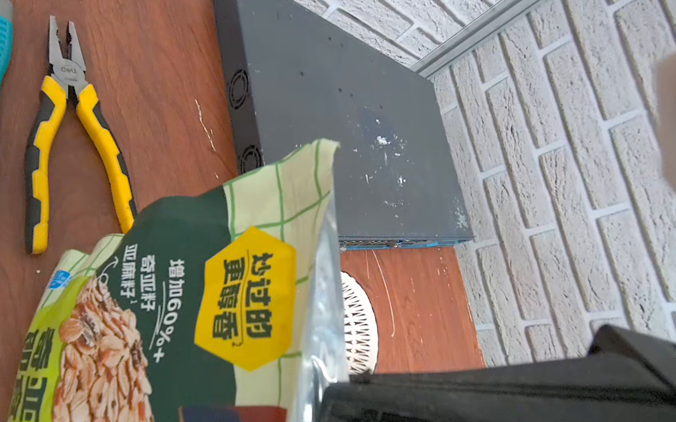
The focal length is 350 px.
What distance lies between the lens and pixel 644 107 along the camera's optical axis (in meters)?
0.588

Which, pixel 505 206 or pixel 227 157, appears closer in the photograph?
pixel 227 157

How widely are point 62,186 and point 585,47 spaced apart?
2.410 feet

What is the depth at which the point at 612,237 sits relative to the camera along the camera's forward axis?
603mm

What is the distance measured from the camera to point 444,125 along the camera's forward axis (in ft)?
2.517

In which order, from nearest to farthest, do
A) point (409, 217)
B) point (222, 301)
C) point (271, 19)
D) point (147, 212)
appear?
point (222, 301), point (147, 212), point (271, 19), point (409, 217)

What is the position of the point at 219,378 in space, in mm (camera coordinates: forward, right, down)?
(112, -41, 55)

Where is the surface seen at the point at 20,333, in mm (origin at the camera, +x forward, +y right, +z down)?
(191, -205, 73)

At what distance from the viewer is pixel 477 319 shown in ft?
2.354

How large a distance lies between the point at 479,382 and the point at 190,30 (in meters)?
0.411

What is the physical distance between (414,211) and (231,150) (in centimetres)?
27.5

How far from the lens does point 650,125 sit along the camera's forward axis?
583mm

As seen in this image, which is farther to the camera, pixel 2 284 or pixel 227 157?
pixel 227 157

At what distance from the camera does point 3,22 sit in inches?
9.07

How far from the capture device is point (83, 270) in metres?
0.180

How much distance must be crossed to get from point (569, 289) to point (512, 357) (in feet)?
0.494

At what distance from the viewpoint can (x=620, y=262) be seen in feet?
1.953
